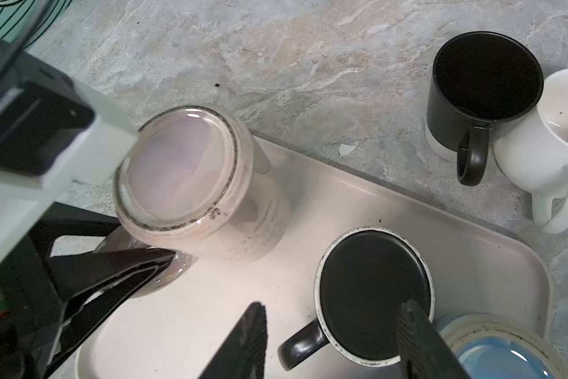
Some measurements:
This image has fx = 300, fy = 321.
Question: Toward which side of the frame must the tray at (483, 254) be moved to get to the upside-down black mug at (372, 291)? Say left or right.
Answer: left

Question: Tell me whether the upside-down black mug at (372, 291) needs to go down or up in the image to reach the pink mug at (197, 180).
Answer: up

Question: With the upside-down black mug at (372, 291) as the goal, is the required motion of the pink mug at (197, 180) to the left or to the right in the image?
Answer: right

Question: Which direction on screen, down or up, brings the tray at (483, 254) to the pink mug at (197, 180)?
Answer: up

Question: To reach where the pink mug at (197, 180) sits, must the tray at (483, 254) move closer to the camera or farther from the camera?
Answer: closer

